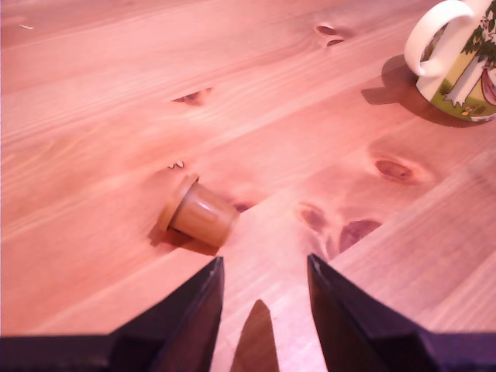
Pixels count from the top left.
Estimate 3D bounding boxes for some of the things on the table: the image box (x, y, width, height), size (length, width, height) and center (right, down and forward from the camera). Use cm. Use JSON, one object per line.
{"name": "small brown plastic pot", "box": [159, 174, 80, 72], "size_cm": [2.9, 2.5, 2.9], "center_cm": [-2.2, 1.7, 16.3]}

